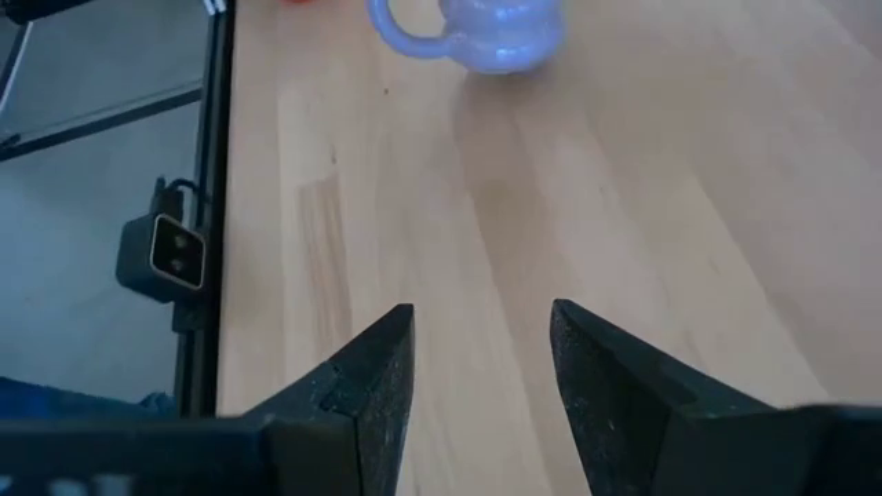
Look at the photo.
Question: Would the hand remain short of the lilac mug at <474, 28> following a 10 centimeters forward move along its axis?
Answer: yes

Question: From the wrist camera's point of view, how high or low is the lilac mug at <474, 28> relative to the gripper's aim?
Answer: up by 8.9 centimeters

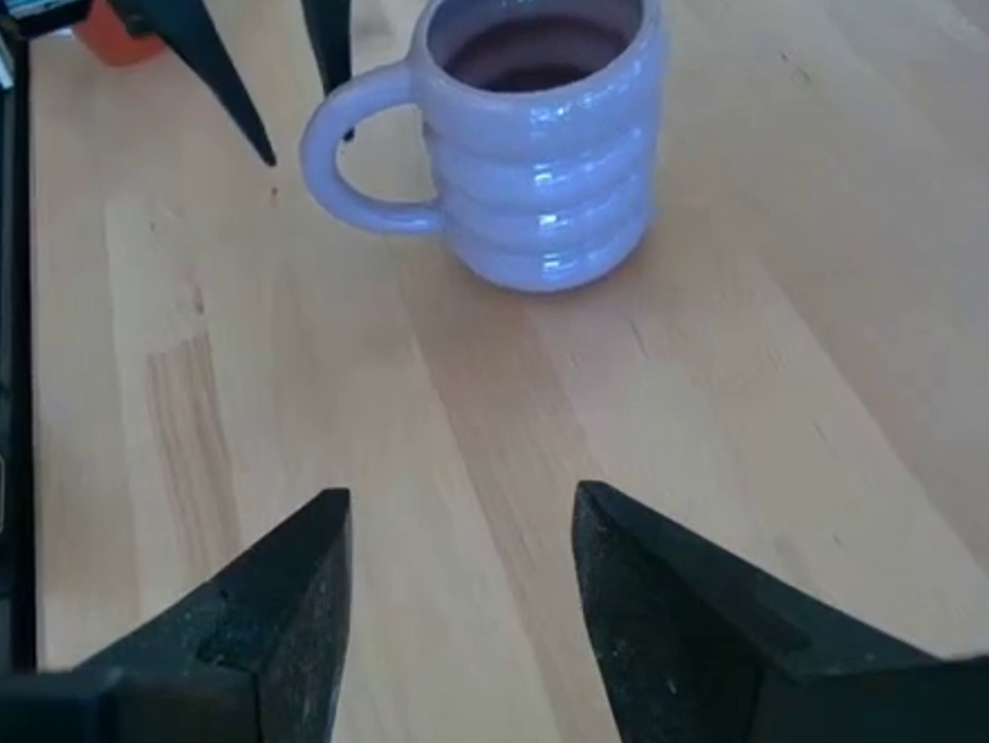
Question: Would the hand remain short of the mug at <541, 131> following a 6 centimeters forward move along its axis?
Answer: yes

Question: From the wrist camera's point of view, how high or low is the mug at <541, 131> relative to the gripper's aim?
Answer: up by 5.5 centimeters

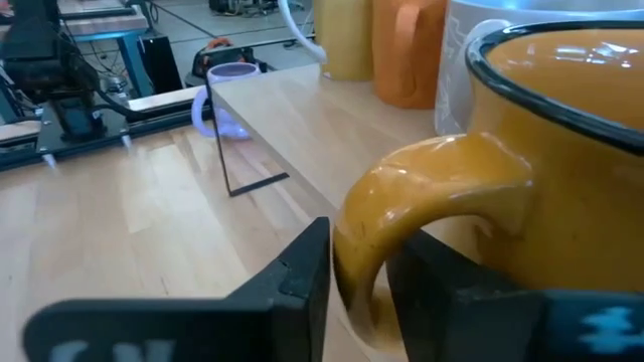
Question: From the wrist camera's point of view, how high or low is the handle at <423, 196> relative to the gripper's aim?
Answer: up by 2.5 centimeters

